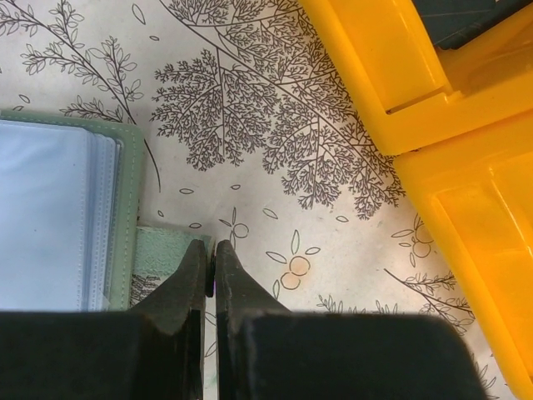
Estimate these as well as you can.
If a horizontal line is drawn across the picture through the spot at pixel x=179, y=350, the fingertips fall above it.
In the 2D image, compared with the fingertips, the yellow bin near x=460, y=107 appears higher.
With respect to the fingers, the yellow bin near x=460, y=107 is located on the right.
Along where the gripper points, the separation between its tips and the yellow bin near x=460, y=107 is 0.010 meters.
